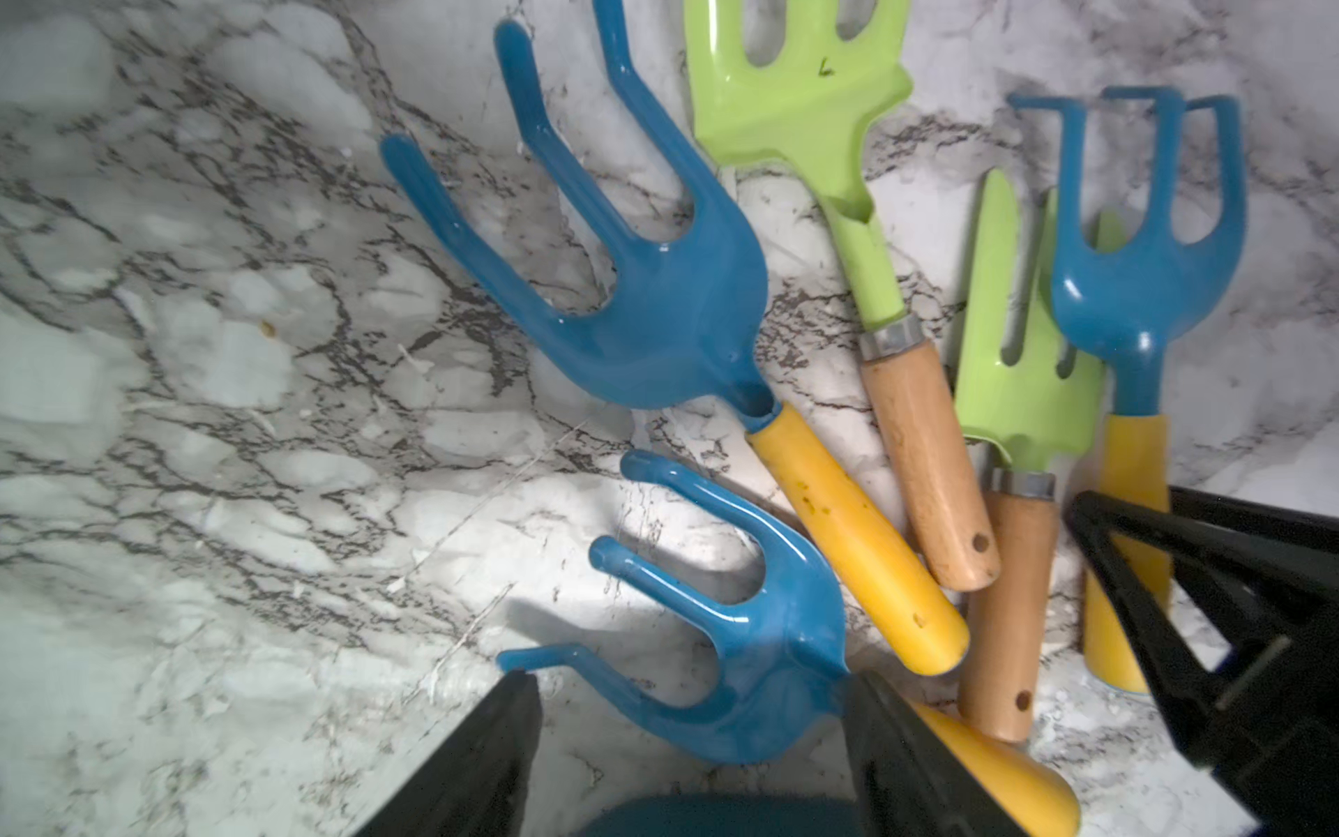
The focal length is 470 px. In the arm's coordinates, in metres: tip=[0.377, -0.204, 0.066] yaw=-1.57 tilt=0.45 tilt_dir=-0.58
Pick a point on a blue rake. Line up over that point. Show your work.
Blue rake: at (753, 652)
Going straight down, the gripper lands at: (643, 589)
Error right in the image ≈ 0.033 m
Error up in the image ≈ -0.021 m
Image right, in the arm's axes = (cos(yaw), sin(yaw)) = (cos(-1.57), sin(-1.57)) = (0.001, -1.000)
Image up, in the arm's axes = (-sin(yaw), cos(yaw)) = (1.000, 0.001)
Move = error right * image right + error up * image up = 0.033 * (0.001, -1.000) + (-0.021) * (1.000, 0.001) = (-0.021, -0.033) m
New position = tip + move = (0.377, -0.204) + (-0.021, -0.033) = (0.356, -0.237) m
Length of the move = sqrt((-0.021)^2 + (-0.033)^2) = 0.039 m
Lined up to begin with (within 0.02 m)? 0.039 >= 0.02, so no
